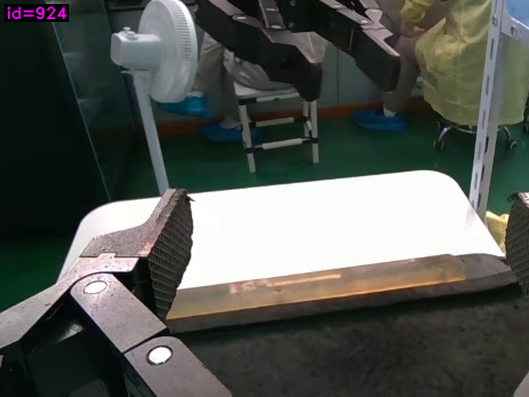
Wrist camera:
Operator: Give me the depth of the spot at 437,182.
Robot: 0.77 meters.
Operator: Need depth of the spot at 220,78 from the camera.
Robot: 2.36 meters.
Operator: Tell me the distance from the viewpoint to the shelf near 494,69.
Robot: 0.62 meters.
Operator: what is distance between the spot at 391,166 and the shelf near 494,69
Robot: 1.77 meters.
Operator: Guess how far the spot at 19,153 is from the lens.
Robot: 1.85 meters.
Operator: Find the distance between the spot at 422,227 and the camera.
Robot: 0.67 meters.
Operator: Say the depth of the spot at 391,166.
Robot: 2.36 meters.
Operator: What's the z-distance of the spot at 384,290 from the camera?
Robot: 0.56 meters.
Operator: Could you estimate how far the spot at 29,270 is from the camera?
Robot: 2.00 meters.
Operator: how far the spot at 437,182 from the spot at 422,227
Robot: 0.13 meters.
